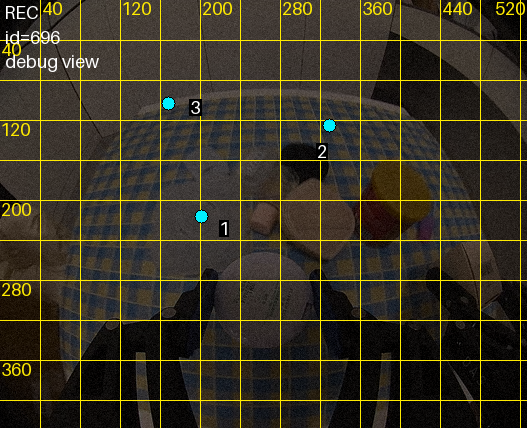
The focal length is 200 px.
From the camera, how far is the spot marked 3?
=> 304 mm
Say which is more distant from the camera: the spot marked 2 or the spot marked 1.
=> The spot marked 2
